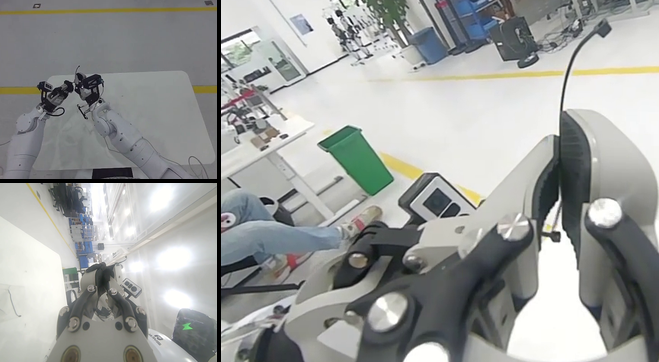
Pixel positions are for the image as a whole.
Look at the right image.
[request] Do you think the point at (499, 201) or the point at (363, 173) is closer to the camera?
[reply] The point at (499, 201), by the look of it.
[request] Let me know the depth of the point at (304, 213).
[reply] Close to 3.28 meters.
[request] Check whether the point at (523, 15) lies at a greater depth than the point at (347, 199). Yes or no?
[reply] Yes
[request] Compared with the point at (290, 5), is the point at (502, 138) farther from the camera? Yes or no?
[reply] No
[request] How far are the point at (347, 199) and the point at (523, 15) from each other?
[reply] They're about 2.66 meters apart.
